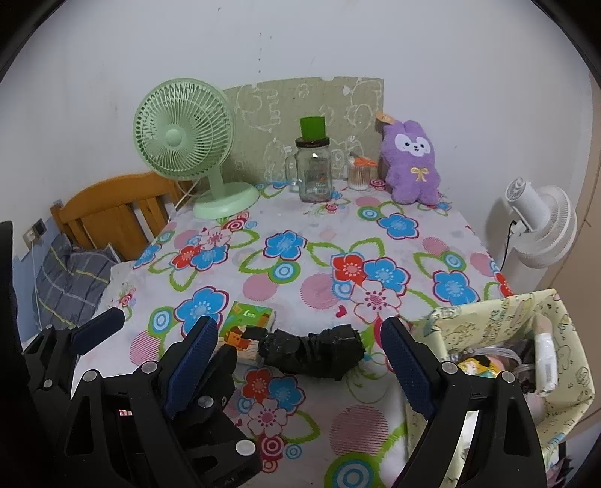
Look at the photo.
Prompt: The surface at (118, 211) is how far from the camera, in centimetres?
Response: About 67.2 cm

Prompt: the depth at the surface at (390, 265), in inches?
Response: About 13.2 in

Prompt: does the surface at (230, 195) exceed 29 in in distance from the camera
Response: Nope

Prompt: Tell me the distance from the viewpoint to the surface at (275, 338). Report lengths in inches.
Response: About 8.9 in

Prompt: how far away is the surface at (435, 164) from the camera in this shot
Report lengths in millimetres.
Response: About 540 mm

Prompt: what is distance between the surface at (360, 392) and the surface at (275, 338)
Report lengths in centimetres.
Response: About 10.6 cm

